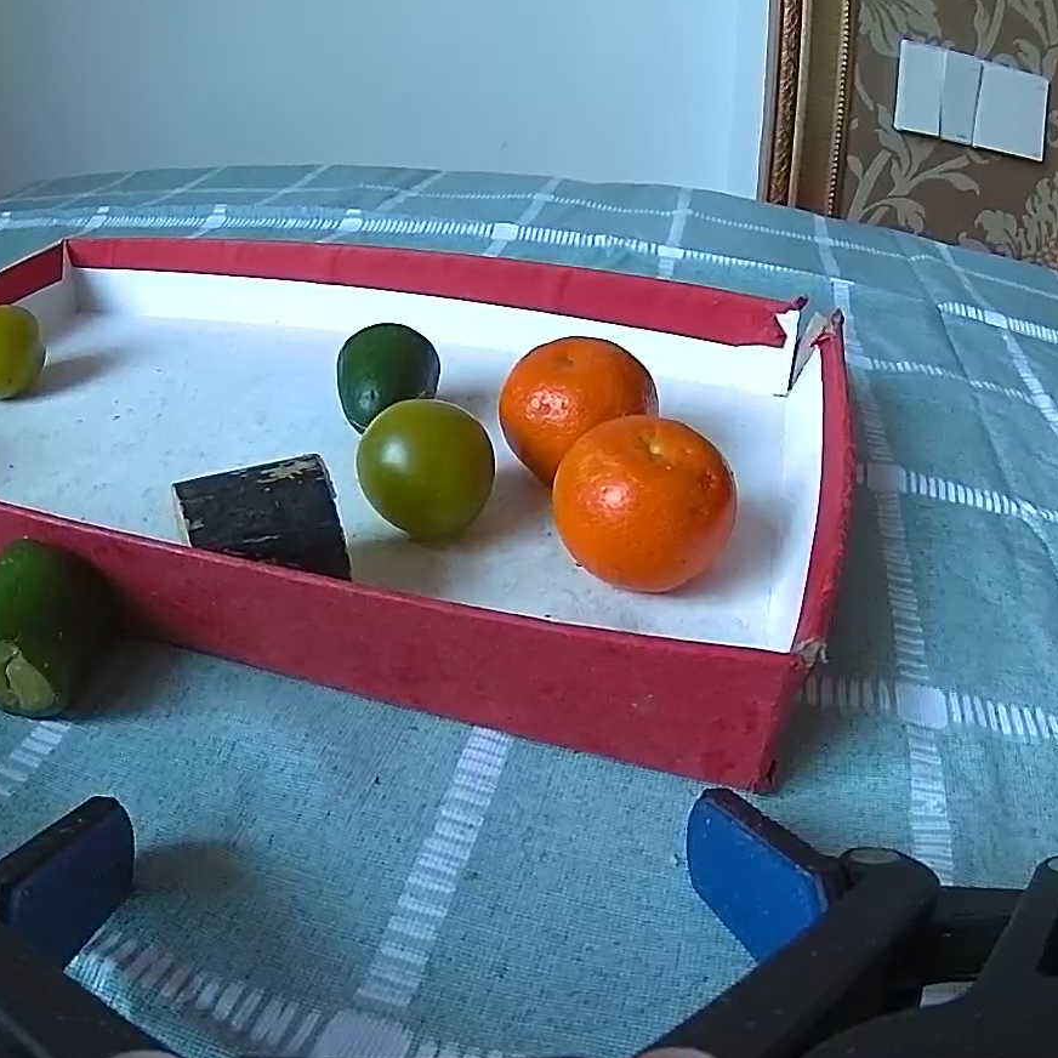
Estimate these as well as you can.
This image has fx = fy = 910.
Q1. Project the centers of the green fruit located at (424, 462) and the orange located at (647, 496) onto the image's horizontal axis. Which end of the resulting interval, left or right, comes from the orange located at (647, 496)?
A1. right

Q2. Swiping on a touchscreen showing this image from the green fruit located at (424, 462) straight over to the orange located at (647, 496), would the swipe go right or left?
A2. right

